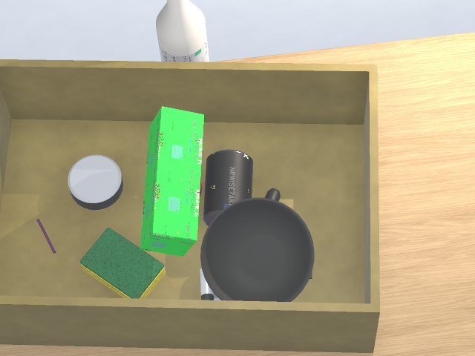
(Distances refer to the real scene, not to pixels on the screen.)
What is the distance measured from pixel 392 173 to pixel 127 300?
20.19 inches

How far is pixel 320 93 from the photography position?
2.121 meters

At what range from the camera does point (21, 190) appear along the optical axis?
7.128 feet

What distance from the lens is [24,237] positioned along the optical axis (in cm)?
213.6

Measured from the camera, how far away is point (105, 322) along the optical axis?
195.8 centimetres

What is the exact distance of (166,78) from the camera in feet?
6.882

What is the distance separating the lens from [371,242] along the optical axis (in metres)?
1.930

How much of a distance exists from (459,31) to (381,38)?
0.168 metres

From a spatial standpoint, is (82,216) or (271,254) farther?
(82,216)

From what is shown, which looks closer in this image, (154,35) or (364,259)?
(364,259)

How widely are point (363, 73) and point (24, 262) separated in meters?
0.600

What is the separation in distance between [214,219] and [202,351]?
210mm

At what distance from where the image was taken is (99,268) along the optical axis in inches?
81.61

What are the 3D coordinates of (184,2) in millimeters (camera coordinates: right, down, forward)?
(-79, -260, 2020)

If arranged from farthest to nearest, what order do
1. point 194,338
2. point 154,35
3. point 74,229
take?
point 154,35
point 74,229
point 194,338

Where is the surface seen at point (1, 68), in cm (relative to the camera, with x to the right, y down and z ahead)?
(-36.2, -16.8, 208.8)

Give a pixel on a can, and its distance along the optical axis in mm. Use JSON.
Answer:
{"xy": [226, 181], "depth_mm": 2085}

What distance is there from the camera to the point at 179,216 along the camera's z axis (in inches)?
78.00
